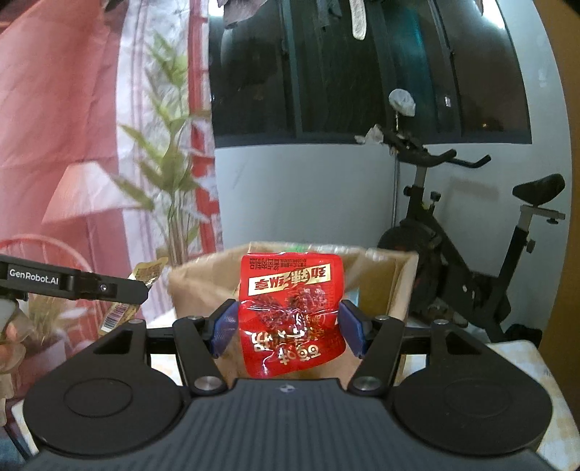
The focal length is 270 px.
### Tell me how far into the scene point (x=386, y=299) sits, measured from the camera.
14.8 in.

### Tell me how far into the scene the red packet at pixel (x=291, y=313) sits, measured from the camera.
5.5 in.

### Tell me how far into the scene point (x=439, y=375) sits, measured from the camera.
2.1 in.

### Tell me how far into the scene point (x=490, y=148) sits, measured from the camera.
39.0 in.

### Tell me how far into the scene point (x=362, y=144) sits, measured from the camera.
59.6 in.

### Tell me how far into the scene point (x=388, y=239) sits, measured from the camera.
56.7 in.

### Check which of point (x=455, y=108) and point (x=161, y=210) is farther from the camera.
Point (x=455, y=108).

